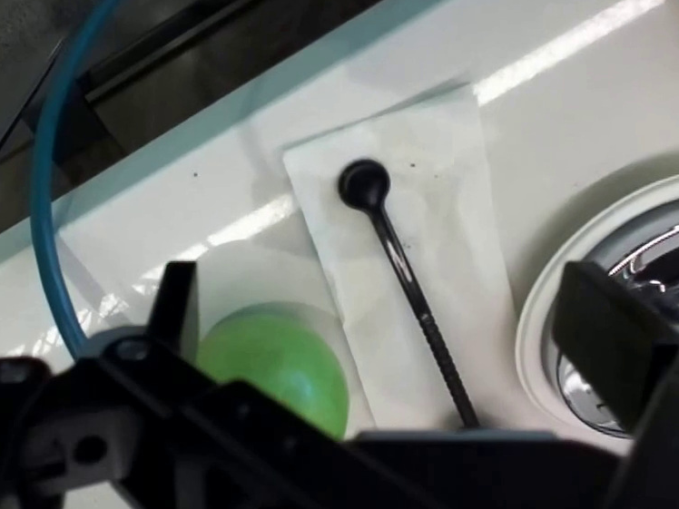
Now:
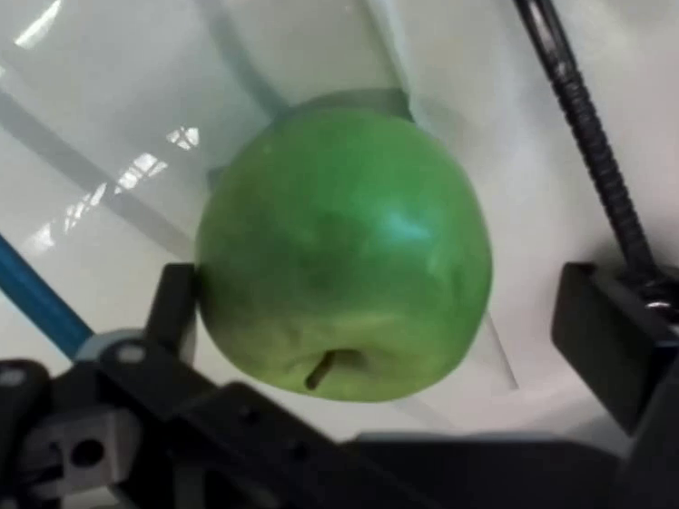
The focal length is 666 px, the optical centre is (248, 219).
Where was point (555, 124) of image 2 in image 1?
[420, 340]
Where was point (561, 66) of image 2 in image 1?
[424, 315]
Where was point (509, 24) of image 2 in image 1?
[397, 288]
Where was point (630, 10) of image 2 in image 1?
[457, 286]
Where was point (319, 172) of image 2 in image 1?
[300, 367]
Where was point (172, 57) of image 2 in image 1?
[214, 293]
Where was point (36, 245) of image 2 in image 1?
hidden
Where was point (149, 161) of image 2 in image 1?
hidden
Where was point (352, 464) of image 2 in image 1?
on the gripper
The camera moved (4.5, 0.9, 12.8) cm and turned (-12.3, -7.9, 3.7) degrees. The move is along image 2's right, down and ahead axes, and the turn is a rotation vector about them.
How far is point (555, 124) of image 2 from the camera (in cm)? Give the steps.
Same point in image 1: (420, 340)
Lens distortion: small
With the camera's turn undone = (420, 340) rotated by (12.3, 7.9, -3.7) degrees = (522, 183)
Parallax in y = 183 - 124 = 59 px
Pixels from centre = 183 - 219 = -36 px
Depth = (focal length × move down - pixels from centre × move ahead) / parallax = (666 × 0.9 - (-36) × 12.8) / 59 = (599.4 - (-460.8)) / 59 = 1060.2 / 59 = 18.0 cm
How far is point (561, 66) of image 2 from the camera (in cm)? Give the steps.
Same point in image 1: (424, 315)
Lens distortion: small
With the camera's turn undone = (424, 315) rotated by (12.3, 7.9, -3.7) degrees = (527, 157)
Parallax in y = 157 - 66 = 91 px
Pixels from centre = 157 - 219 = -62 px
Depth = (focal length × move down - pixels from centre × move ahead) / parallax = (666 × 0.9 - (-62) × 12.8) / 91 = (599.4 - (-793.6)) / 91 = 1393 / 91 = 15.3 cm
